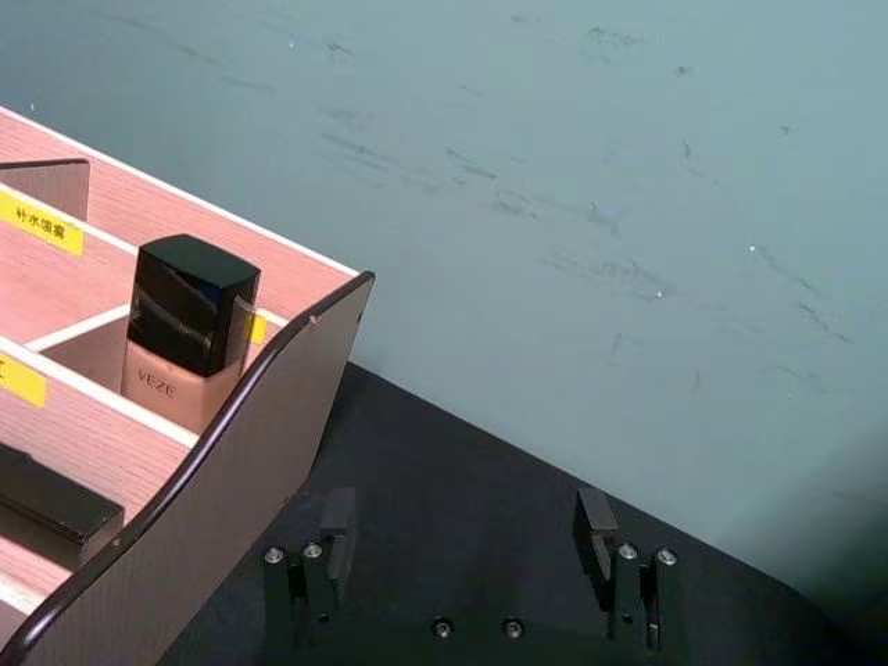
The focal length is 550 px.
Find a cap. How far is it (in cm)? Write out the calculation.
Pixel: (192, 290)
Opposite edges: (182, 367), (202, 241)
Size in pixels = sqrt((202 - 182)**2 + (367 - 241)**2) = 128 px
Actual size ~ 4.8 cm
Depth = focal length * actual size / size in pixels = 550 * 4.8 / 128 = 20.6 cm
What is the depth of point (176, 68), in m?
0.43
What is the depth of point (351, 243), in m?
0.43
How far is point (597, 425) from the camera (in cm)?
42.4
